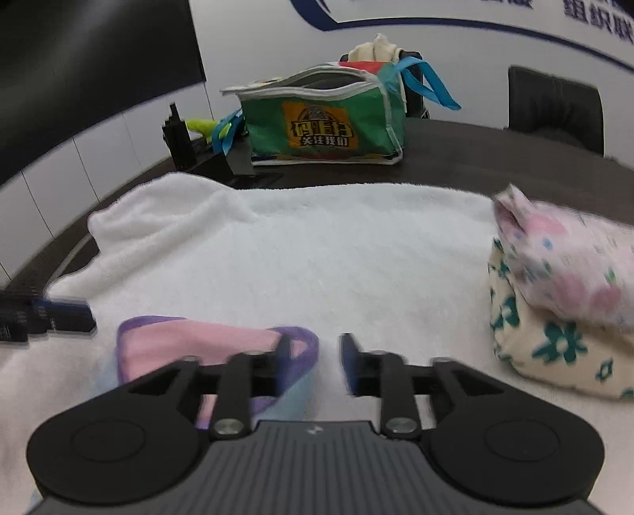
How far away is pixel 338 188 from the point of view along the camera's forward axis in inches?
14.06

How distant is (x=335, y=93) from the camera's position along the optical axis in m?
0.358

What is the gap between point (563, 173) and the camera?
363mm

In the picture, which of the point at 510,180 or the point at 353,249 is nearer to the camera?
the point at 353,249

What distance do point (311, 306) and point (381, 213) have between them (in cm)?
14.3

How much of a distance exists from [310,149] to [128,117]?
1881 millimetres

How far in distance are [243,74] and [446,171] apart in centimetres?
259.3

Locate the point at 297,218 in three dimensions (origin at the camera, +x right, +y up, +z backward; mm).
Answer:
(-22, 57, -333)

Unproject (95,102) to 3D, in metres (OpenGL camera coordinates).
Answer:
(-1.434, 1.079, -1.284)

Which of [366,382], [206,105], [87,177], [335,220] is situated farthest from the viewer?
[206,105]

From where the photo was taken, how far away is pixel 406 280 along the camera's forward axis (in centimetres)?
23.4

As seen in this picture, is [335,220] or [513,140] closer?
[335,220]

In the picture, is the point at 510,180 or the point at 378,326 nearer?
the point at 378,326

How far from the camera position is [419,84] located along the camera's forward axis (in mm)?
466

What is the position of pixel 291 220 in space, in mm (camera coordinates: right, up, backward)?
(-29, 55, -333)

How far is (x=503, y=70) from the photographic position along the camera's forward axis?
143.2cm

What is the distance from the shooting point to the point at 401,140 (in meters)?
0.455

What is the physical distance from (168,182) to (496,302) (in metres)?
0.416

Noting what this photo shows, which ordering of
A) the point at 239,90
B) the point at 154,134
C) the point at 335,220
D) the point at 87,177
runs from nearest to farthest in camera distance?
the point at 335,220 < the point at 239,90 < the point at 87,177 < the point at 154,134

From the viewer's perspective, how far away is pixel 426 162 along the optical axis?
0.424 m

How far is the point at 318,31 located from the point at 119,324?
2.560 m

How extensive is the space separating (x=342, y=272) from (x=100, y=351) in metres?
0.243

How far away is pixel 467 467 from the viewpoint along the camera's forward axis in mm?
39
